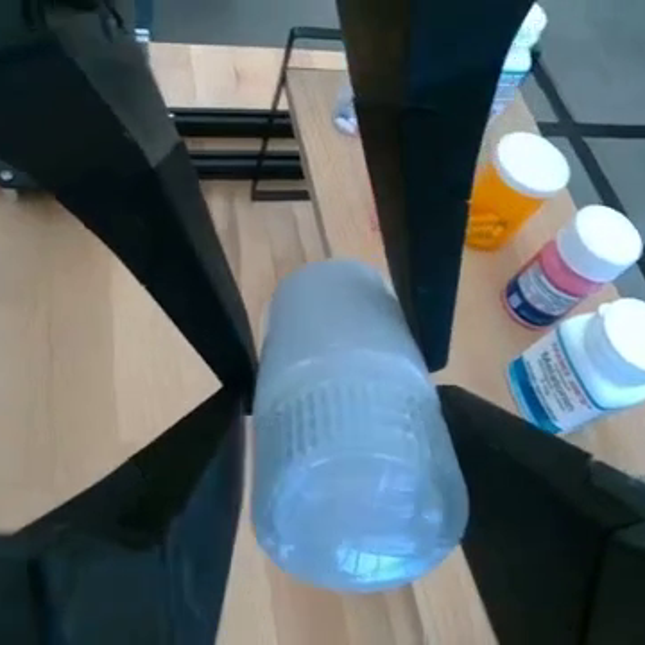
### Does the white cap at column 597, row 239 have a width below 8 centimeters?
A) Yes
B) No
A) Yes

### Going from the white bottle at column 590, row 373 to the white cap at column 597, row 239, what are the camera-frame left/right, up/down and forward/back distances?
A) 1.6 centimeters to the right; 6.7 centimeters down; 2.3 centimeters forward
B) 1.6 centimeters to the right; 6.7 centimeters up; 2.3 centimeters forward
B) 1.6 centimeters to the right; 6.7 centimeters up; 2.3 centimeters forward

